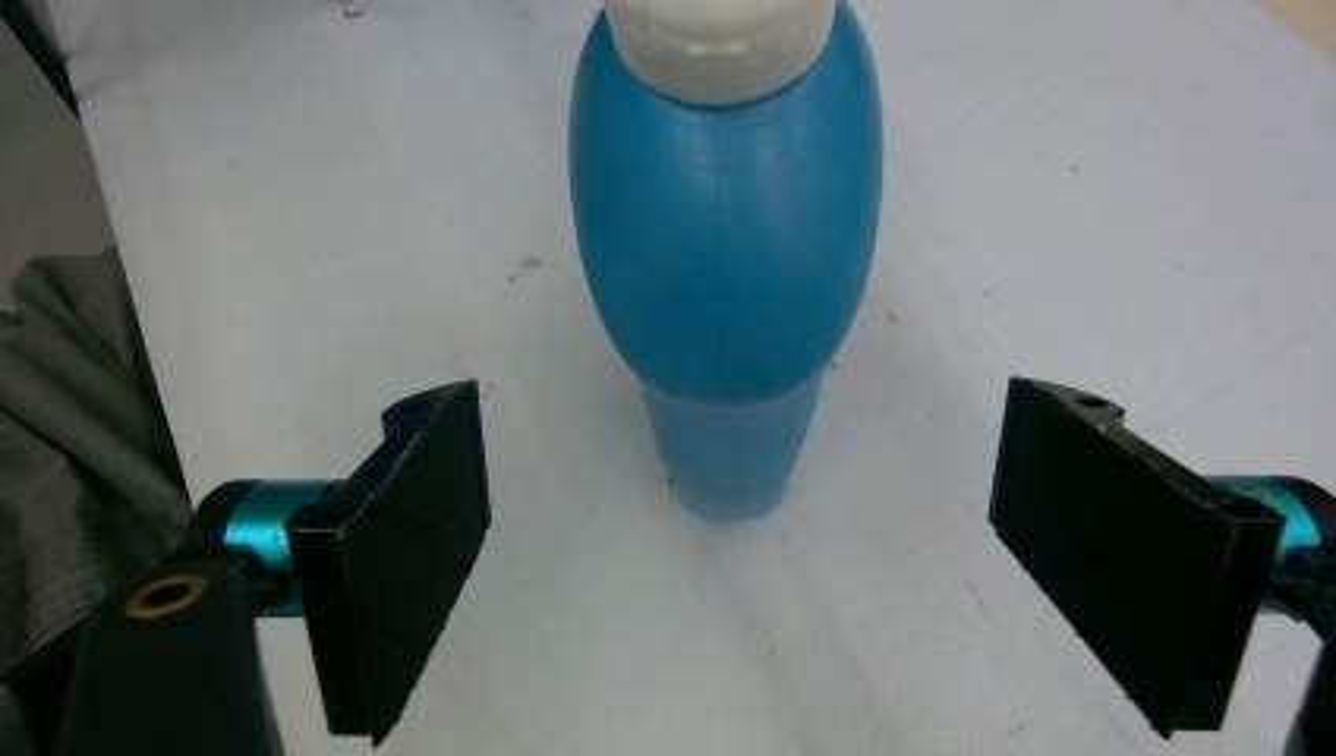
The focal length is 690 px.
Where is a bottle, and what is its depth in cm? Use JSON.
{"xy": [726, 102], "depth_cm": 9.2}
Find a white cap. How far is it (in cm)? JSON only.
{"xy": [710, 51], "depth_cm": 8.7}
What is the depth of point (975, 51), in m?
0.308
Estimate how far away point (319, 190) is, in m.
0.315
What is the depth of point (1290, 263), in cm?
26.0
